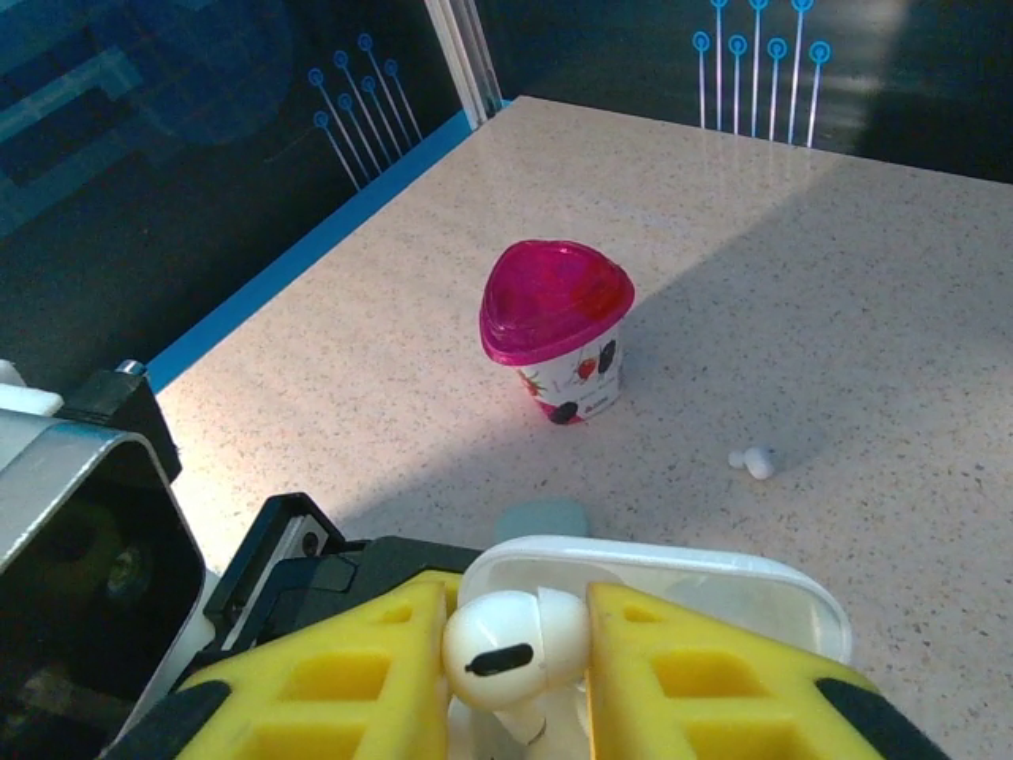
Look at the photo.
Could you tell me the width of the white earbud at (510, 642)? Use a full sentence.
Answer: A gripper closing on the white earbud at (510, 642) needs an opening of about 1.8 cm.
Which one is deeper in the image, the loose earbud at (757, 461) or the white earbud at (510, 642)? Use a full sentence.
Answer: Of the white earbud at (510, 642) and the loose earbud at (757, 461), the camera is farther from the loose earbud.
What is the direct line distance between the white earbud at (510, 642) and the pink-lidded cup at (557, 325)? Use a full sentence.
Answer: As the crow flies, the white earbud at (510, 642) to the pink-lidded cup is 30.0 cm.
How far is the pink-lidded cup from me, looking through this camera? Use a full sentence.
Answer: Measured from the camera, the pink-lidded cup is 37.1 cm away.
